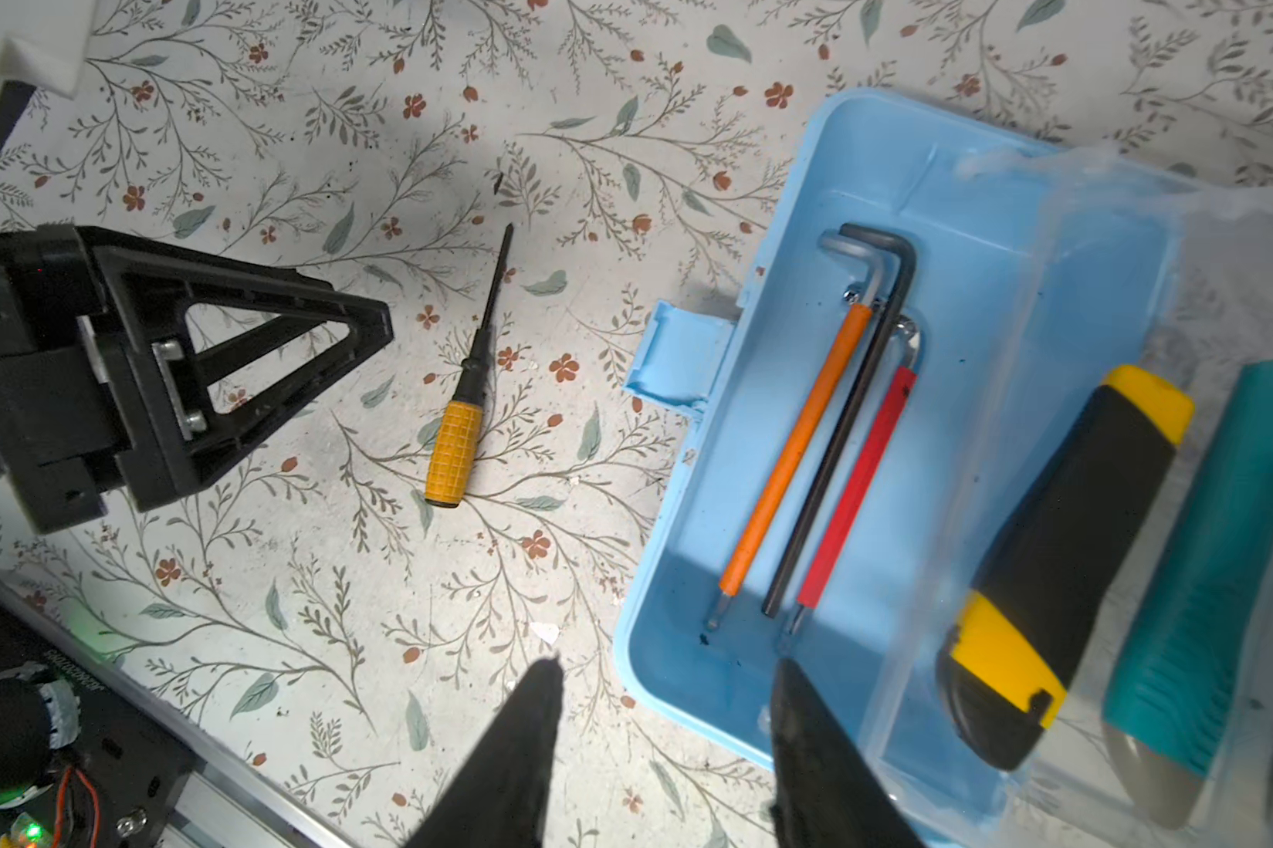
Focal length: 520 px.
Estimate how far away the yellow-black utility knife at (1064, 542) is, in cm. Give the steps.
Real size ≈ 14.1 cm
Edges: (968, 746), (1145, 371)
Size in the image = √((1145 − 968)² + (746 − 371)²) = 415 px
Distance from the camera = focal length × real size ÷ size in the image = 520 × 14.1 ÷ 415 = 17.7 cm
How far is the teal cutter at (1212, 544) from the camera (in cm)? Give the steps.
Real size ≈ 13.8 cm
Edges: (1154, 753), (1264, 361)
Size in the image = √((1264 − 1154)² + (753 − 361)²) = 407 px
Distance from the camera = focal length × real size ÷ size in the image = 520 × 13.8 ÷ 407 = 17.6 cm
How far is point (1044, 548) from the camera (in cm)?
18.2
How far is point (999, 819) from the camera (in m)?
0.188
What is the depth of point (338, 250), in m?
0.334
